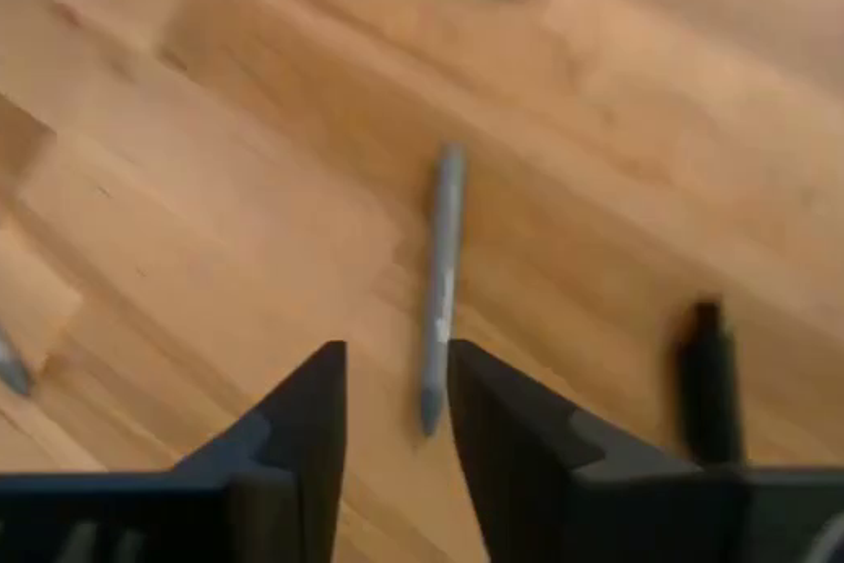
Prompt: Is the fingertip distance to the grey crayon at [452, 158] shorter than 3.8cm? Answer yes or no.
Response: No.

